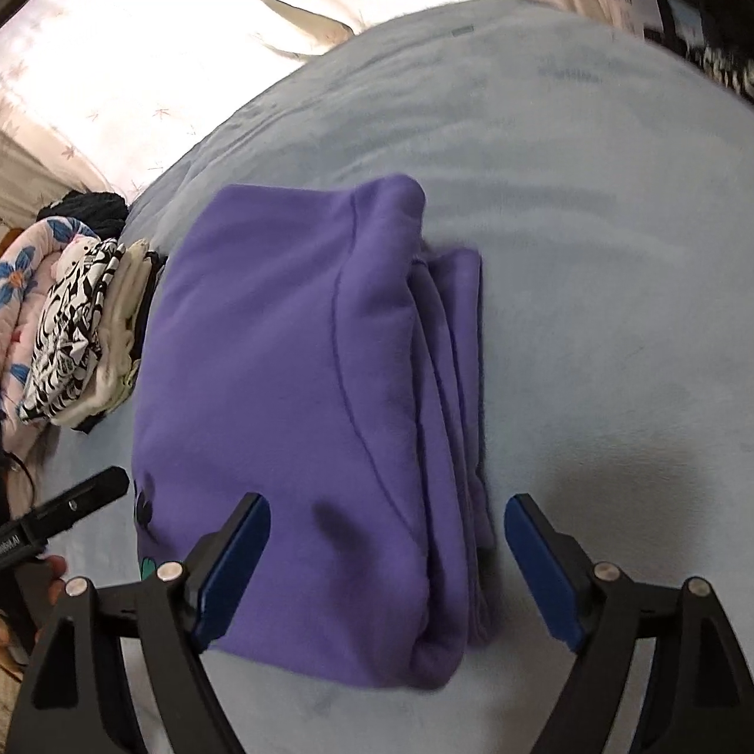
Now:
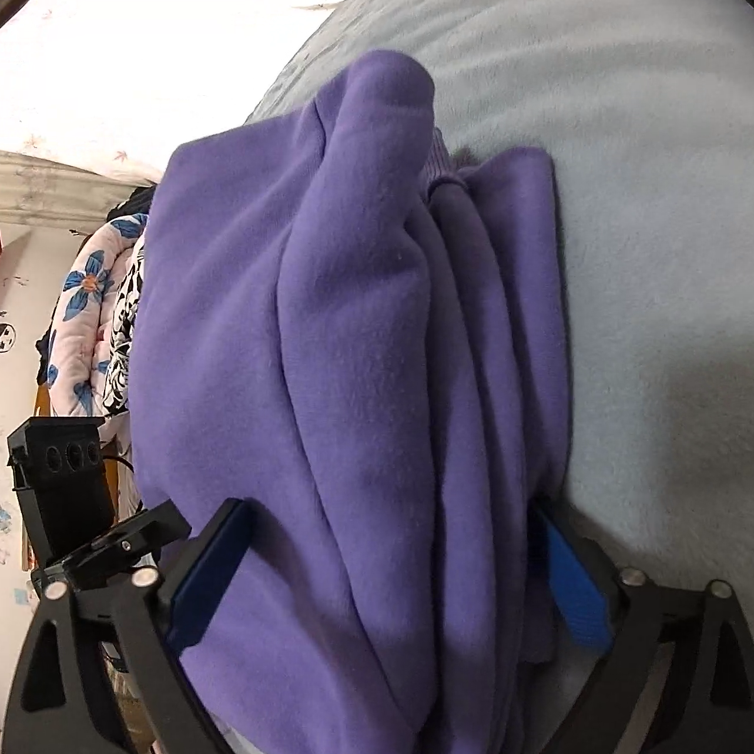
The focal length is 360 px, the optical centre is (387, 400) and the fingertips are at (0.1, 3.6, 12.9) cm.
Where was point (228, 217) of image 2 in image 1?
[273, 252]
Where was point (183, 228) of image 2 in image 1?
[230, 250]
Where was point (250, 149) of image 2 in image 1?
[292, 208]
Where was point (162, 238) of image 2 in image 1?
[211, 255]
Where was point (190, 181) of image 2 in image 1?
[243, 216]
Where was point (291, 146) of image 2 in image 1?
[326, 216]
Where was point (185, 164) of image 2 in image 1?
[235, 201]
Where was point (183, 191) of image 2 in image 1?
[234, 221]
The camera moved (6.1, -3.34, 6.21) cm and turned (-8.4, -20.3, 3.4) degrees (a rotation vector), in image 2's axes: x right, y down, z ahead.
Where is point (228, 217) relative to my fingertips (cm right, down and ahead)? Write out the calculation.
Same point in image 1: (273, 252)
Lens distortion: too large to triangulate
Estimated depth ≈ 12.1 cm
Right of the camera ≈ -6.4 cm
Down from the camera ≈ -7.4 cm
Offset = (right, down, depth) - fingertips = (-6.4, -7.4, 12.1) - (0.1, 3.6, 12.9) = (-6.5, -11.0, -0.8) cm
Would the fingertips close on that exact spot? no
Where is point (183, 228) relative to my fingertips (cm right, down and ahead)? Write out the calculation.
Same point in image 1: (230, 250)
Lens distortion: too large to triangulate
Estimated depth ≈ 13.3 cm
Right of the camera ≈ -9.4 cm
Down from the camera ≈ -7.9 cm
Offset = (right, down, depth) - fingertips = (-9.4, -7.9, 13.3) - (0.1, 3.6, 12.9) = (-9.5, -11.5, 0.4) cm
Would the fingertips close on that exact spot? no
